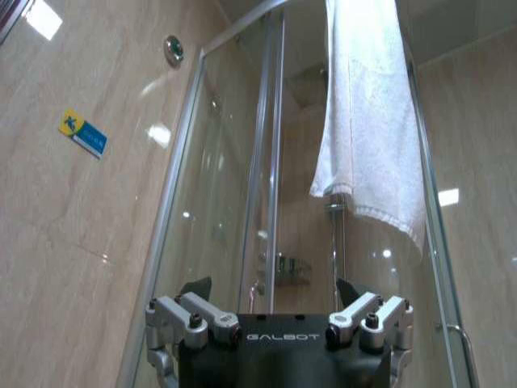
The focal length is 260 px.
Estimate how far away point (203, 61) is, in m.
1.226
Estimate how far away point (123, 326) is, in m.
0.776
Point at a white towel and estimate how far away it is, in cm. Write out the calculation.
Location: (368, 159)
Opposite edges: (325, 125), (415, 125)
Span in pixels = 415 - 325 = 90 px
Real span ≈ 22.1 cm
Distance from the camera = focal length · real span / span in pixels = 260 · 22.1 / 90 = 63.8 cm
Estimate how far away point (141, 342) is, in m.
0.778
